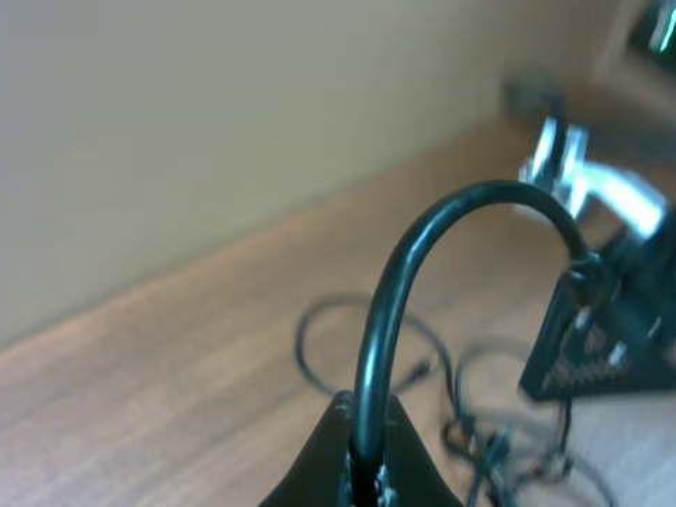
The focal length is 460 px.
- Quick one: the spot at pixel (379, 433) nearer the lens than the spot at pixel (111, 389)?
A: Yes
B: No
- A
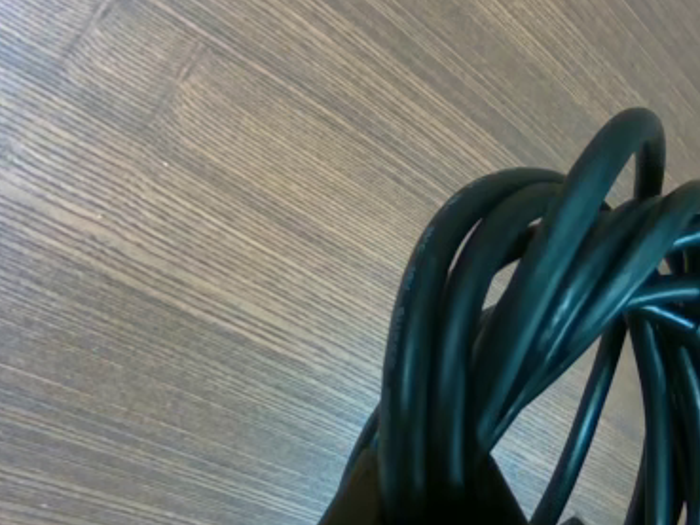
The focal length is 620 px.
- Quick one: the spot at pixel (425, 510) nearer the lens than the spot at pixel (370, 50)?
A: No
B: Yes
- B
